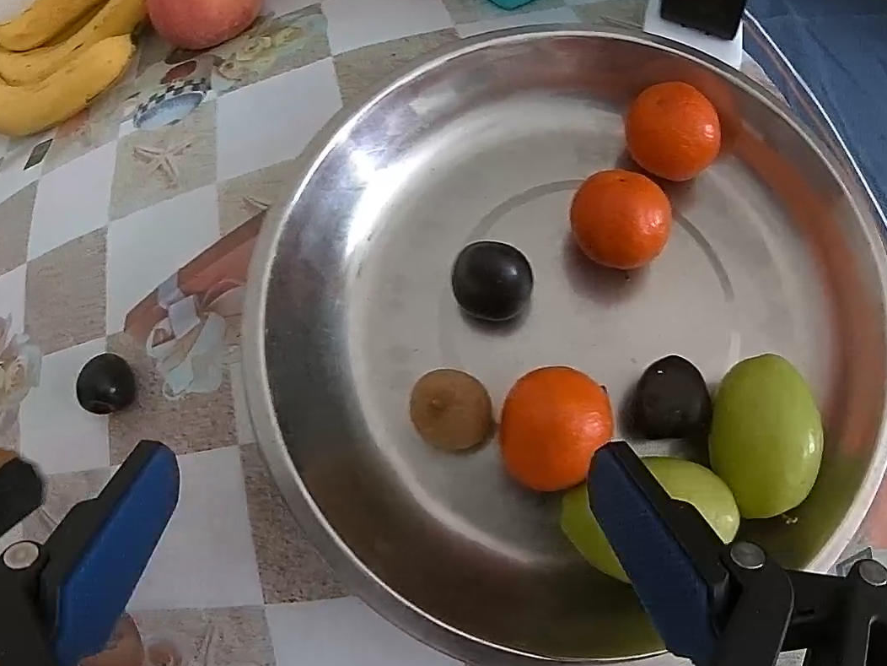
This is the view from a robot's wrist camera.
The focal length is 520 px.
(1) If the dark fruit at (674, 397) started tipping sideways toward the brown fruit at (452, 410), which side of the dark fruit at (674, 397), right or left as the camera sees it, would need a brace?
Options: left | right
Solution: left
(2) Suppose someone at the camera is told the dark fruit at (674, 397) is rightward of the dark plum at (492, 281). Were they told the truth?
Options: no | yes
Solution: yes
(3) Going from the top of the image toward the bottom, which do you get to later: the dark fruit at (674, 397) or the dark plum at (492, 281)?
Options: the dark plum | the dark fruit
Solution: the dark fruit
